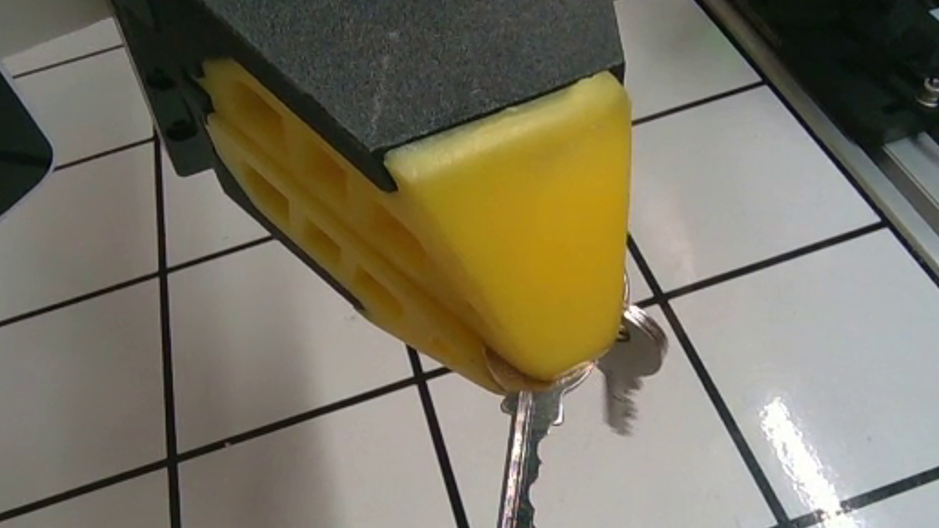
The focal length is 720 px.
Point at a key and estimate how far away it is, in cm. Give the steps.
Position in the image: (636, 355)
Opposite edges: (606, 414), (650, 318)
Apparent span = √((650 − 606)² + (414 − 318)²) = 106 px
Real span ≈ 4.1 cm
Depth = focal length × real span / apparent span = 720 × 4.1 / 106 = 27.8 cm
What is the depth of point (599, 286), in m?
0.099
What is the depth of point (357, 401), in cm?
27.9
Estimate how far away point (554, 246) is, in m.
0.092
